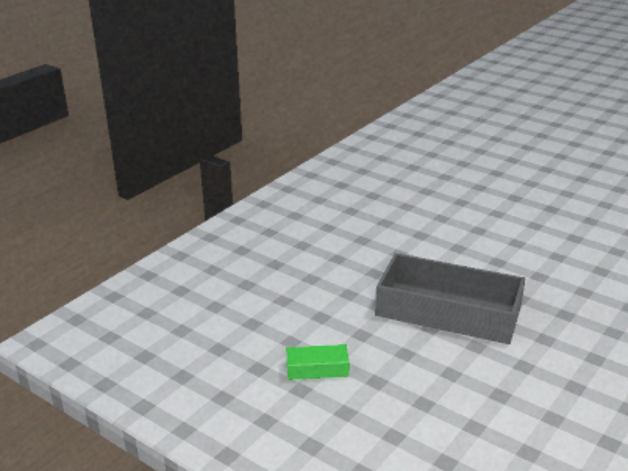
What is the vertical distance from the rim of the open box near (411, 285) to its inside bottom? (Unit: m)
0.03
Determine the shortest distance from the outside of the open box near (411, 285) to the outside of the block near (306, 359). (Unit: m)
0.08
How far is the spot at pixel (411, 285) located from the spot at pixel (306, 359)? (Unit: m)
0.18
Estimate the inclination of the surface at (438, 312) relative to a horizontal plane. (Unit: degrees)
90
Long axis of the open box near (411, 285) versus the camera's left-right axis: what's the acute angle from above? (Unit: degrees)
21
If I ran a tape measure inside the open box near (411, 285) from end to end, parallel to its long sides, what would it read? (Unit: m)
0.13
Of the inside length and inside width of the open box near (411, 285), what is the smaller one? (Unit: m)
0.06
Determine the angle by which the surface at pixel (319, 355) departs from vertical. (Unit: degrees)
88
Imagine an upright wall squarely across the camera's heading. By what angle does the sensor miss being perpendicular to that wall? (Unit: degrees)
59
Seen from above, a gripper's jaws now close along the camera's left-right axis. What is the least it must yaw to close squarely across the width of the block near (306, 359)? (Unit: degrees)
86
